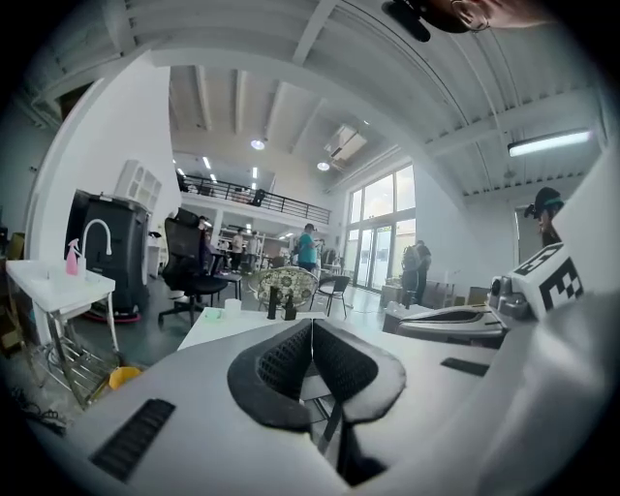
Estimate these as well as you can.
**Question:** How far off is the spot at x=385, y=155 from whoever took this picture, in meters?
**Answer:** The spot at x=385, y=155 appears at a camera distance of 4.159 meters.

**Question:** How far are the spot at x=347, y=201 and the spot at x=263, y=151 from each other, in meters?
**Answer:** Measured in 3D, the distance from the spot at x=347, y=201 to the spot at x=263, y=151 is 4.197 meters.

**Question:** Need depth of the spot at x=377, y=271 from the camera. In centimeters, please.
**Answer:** The camera sees the spot at x=377, y=271 at a depth of 476.7 centimeters.

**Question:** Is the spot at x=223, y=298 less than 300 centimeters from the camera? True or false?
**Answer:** true

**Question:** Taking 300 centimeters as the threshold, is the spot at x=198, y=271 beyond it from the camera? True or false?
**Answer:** false

